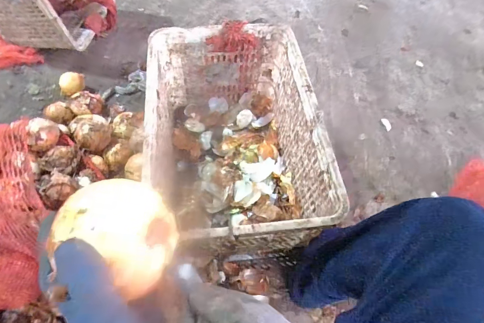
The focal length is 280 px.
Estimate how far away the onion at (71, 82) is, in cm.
92.0
